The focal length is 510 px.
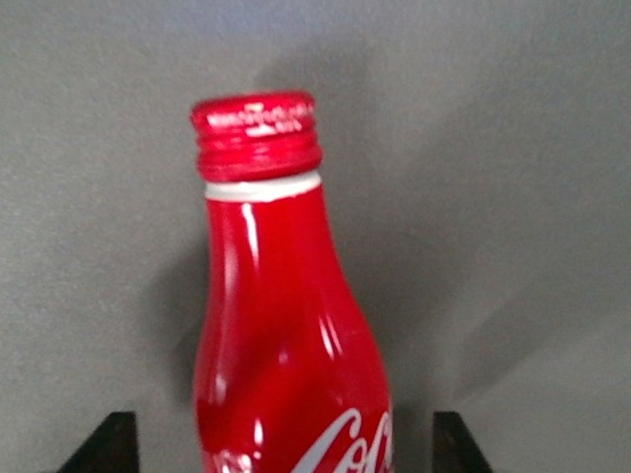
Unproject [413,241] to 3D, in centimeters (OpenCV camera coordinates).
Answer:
(2.9, 0.1, 15.3)

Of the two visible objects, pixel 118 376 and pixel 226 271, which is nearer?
pixel 226 271

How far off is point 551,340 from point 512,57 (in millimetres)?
89

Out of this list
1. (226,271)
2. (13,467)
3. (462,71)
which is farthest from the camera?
(13,467)

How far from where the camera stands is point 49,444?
161 millimetres

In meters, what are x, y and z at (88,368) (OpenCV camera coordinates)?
(-0.070, 0.041, 0.155)

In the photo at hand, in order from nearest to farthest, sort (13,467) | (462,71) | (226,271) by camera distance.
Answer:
(226,271) → (462,71) → (13,467)

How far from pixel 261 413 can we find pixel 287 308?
25 mm

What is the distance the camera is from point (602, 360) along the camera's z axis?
16.8 centimetres

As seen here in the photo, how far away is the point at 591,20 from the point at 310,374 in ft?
0.399

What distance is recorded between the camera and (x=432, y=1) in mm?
137

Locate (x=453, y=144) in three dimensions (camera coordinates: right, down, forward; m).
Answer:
(0.039, -0.026, 0.147)

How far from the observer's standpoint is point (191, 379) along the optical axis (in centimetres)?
15.9

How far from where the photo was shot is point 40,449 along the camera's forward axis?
16.1 cm

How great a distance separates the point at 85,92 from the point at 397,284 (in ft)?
0.339

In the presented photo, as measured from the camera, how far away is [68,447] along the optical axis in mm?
162

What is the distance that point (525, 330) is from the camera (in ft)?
0.536

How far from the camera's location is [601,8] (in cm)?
14.0

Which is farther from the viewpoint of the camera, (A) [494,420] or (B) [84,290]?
(A) [494,420]

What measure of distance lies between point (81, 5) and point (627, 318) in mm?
186

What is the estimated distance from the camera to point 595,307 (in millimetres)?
163

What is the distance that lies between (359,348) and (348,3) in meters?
0.090

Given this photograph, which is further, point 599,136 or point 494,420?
point 494,420
